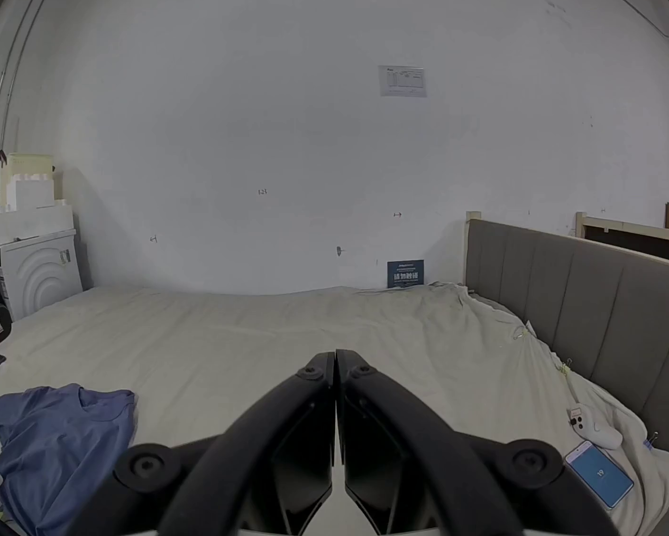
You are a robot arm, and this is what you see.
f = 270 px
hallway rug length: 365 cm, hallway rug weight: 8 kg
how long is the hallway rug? 365 cm
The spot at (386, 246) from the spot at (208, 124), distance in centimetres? 104.0cm or so.
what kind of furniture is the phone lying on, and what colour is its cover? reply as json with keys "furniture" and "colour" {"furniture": "bed", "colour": "cream"}
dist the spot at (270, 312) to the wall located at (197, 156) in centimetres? That's roughly 82.6cm.
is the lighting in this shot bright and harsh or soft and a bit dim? soft and a bit dim
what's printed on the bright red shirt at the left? the shirt at the left is actually blue-purple, not red, and no print can be seen on it.
